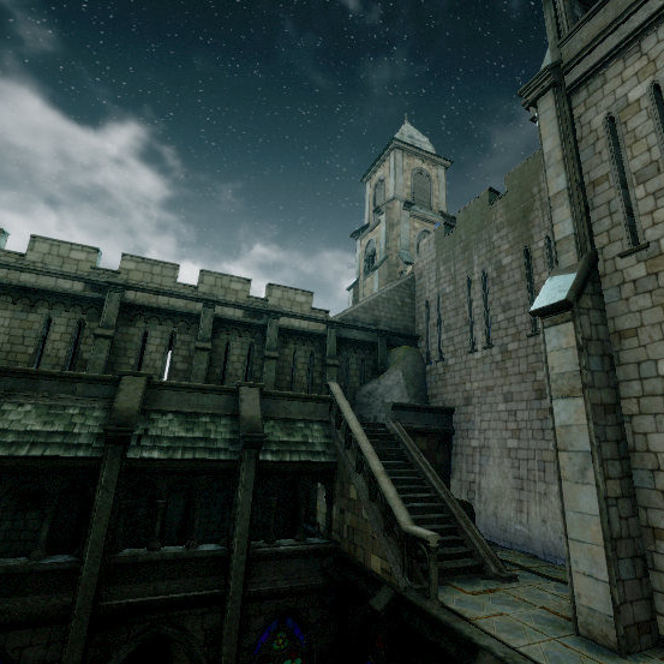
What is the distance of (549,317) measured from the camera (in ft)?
26.8

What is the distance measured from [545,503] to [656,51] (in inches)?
470

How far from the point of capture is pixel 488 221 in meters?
16.8

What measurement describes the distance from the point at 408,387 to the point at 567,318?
10413mm

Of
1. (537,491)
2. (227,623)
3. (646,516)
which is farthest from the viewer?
(537,491)

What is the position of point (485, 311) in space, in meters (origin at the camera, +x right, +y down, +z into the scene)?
(6.63, -0.88, 16.19)

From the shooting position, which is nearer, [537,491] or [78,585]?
[78,585]

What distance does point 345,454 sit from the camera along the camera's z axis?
1268cm

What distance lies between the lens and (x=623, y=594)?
6.33 m

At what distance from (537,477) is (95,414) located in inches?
534

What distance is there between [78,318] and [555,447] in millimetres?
16138

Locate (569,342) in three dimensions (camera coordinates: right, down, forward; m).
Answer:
(4.86, 0.22, 7.63)

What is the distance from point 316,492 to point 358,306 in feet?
30.3

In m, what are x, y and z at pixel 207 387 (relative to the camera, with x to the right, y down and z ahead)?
(-4.10, 1.82, 12.97)

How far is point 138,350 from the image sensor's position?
15507 mm

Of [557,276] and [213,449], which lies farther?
[213,449]

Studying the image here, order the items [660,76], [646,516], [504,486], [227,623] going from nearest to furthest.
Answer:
[646,516] → [660,76] → [227,623] → [504,486]

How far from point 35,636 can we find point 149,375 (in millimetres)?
6468

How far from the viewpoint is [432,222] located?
28292 mm

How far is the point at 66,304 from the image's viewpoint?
49.0 ft

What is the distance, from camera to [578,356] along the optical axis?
7.39 meters

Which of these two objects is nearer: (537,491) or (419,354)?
(537,491)

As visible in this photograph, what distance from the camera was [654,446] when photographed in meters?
6.87
